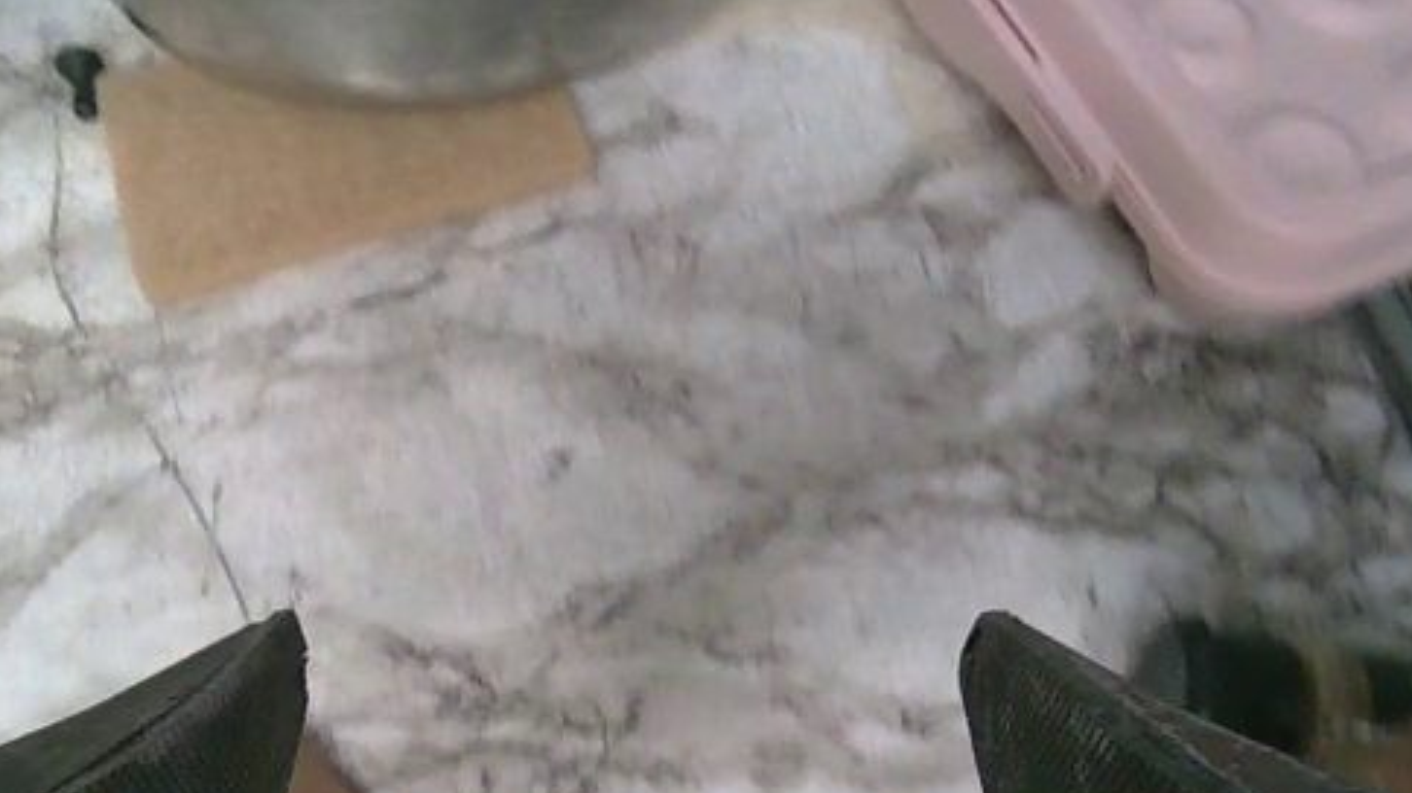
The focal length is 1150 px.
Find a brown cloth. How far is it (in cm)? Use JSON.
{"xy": [240, 185], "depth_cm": 36.9}
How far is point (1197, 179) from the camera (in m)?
0.293
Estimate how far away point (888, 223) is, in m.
0.360
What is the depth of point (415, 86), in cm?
34.0
